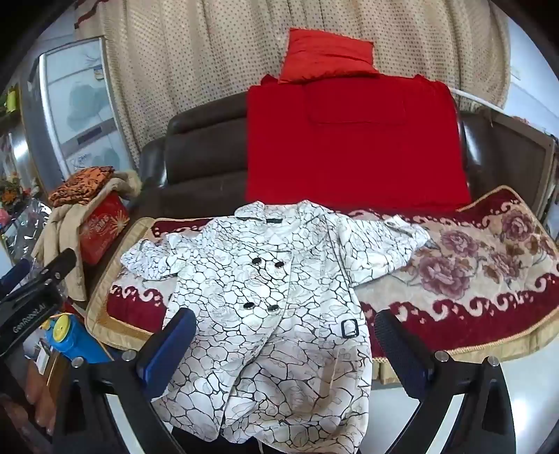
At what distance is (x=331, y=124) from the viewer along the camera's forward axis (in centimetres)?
67.8

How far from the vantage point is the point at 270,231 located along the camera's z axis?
0.59m

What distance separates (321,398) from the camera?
0.744 ft

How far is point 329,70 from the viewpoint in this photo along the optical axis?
2.001 ft

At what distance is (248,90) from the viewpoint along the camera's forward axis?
71.3 cm

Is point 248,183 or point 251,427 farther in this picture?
point 248,183

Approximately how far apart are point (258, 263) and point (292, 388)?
12.33 inches

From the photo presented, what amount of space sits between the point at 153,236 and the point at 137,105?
862 millimetres

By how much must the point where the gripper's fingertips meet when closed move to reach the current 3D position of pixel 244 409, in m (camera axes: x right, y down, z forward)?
(-0.053, 0.184, 0.095)

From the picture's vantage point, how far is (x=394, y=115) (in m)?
0.61

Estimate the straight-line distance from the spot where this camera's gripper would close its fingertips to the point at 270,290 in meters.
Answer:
0.33

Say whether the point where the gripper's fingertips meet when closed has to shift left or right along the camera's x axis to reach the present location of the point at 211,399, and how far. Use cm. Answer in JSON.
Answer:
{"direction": "left", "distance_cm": 9.7}

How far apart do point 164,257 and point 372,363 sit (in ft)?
1.79

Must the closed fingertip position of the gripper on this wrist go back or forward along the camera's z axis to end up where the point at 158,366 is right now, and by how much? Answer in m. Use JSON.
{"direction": "back", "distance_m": 0.062}

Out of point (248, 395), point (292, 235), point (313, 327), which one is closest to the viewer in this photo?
point (248, 395)

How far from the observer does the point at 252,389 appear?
24.7 cm

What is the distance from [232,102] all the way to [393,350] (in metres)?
0.97

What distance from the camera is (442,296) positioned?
14.07 inches

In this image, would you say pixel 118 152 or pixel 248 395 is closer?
pixel 248 395

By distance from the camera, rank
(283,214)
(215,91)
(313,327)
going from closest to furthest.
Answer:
(313,327) < (283,214) < (215,91)

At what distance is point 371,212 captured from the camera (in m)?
0.61

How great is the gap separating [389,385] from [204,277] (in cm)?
46.1

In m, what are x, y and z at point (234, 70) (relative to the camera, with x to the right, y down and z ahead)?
(-0.237, -0.852, 0.765)

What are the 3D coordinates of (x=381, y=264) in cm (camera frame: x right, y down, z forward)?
(18.2, 3.5, 36.8)

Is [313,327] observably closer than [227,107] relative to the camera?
Yes

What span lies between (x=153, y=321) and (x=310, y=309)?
395mm

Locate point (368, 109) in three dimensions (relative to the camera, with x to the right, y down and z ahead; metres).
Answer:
(0.312, -0.496, 0.625)
